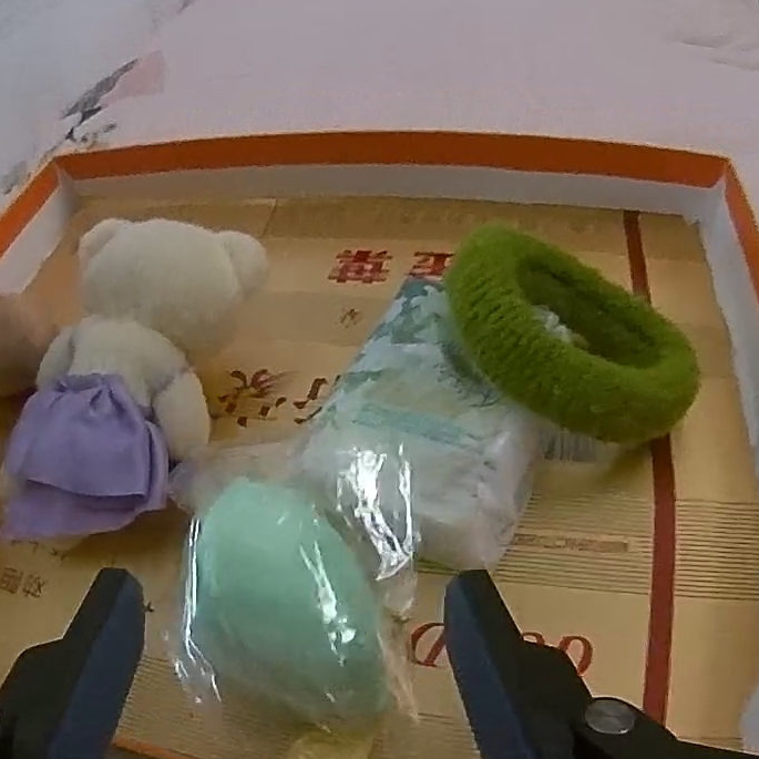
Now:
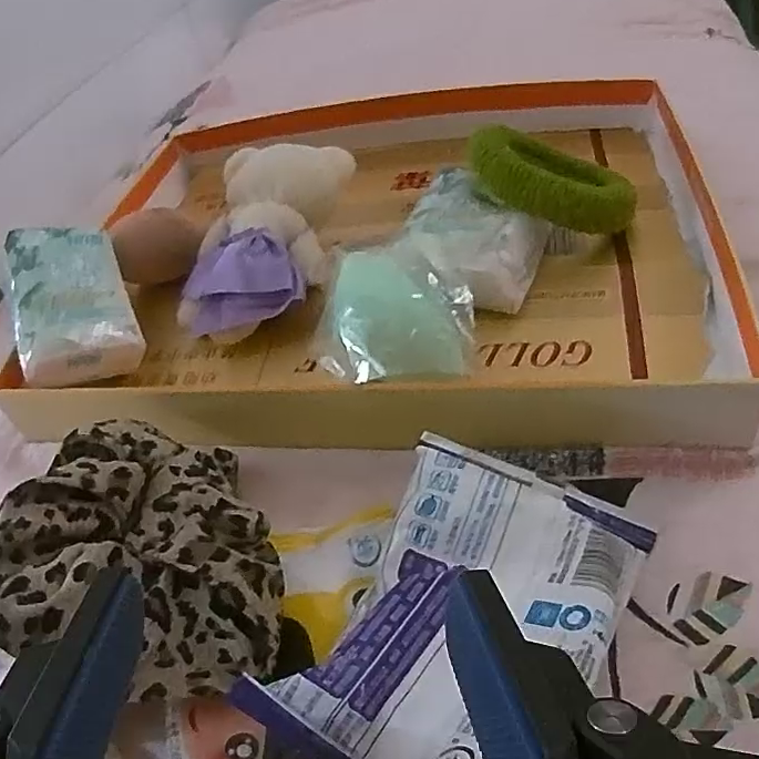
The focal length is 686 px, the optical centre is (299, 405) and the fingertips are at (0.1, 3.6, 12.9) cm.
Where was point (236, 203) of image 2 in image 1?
[90, 309]
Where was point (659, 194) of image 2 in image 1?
[719, 346]
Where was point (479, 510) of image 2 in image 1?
out of view
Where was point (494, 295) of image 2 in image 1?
[460, 553]
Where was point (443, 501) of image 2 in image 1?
out of view
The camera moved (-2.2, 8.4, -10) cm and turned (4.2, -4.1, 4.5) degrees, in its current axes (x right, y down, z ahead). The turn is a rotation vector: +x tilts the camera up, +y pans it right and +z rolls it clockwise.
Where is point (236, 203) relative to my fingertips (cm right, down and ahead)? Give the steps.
Match in image 1: (90, 309)
Lens distortion: small
Corrected for the turn = (90, 309) rotated by (-4.2, 4.1, -4.5) degrees = (139, 375)
Parallax in y = 375 − 203 = 172 px
Pixels from centre = 375 − 405 = -30 px
Depth = (focal length × move down − pixels from centre × move ahead) ÷ parallax = (686 × 8.4 − (-30) × (-10)) ÷ 172 = (5762.4 − 300) ÷ 172 = 5462.4 ÷ 172 = 31.8 cm
Right of the camera ≈ -3.0 cm
Down from the camera ≈ -9.7 cm
Offset = (right, down, depth) − fingertips = (-3.0, -9.7, 31.8) − (0.1, 3.6, 12.9) = (-3.1, -13.3, 18.9) cm
Between the fingers? no
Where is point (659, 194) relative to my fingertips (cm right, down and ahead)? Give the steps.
Match in image 1: (719, 346)
Lens distortion: too large to triangulate
Estimated depth ≈ 28.5 cm
Right of the camera ≈ 17.3 cm
Down from the camera ≈ -10.2 cm
Offset = (right, down, depth) − fingertips = (17.3, -10.2, 28.5) − (0.1, 3.6, 12.9) = (17.2, -13.8, 15.6) cm
Between the fingers? no
